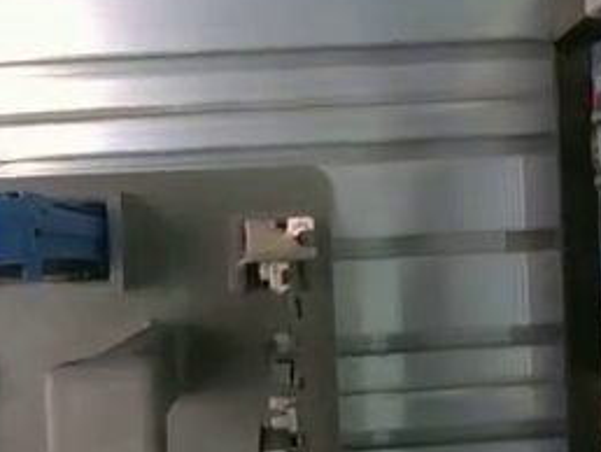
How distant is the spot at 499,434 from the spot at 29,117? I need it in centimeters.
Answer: 23.5
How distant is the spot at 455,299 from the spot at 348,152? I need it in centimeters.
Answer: 7.5
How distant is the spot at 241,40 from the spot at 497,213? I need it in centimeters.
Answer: 12.7
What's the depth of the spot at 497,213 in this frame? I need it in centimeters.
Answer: 38.1
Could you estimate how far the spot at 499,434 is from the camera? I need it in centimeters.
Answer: 37.9
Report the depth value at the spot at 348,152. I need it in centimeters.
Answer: 38.1
